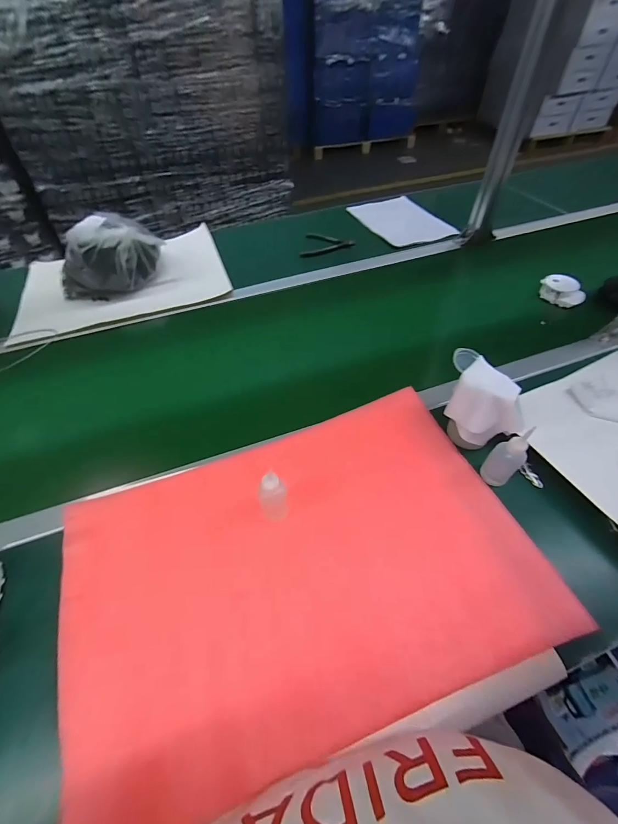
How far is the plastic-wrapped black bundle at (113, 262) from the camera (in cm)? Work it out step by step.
Endpoints: (64, 256), (159, 256)
True size ≈ 22.1 cm
Size in the image = 159 − 64 = 95 px
Focal length ≈ 340 px
Depth = focal length × true size / size in the image = 340 × 22.1 / 95 = 79.1 cm
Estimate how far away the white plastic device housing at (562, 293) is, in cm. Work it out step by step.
Endpoints: (538, 294), (586, 294)
True size ≈ 10.1 cm
Size in the image = 586 − 538 = 48 px
Depth = focal length × true size / size in the image = 340 × 10.1 / 48 = 71.5 cm
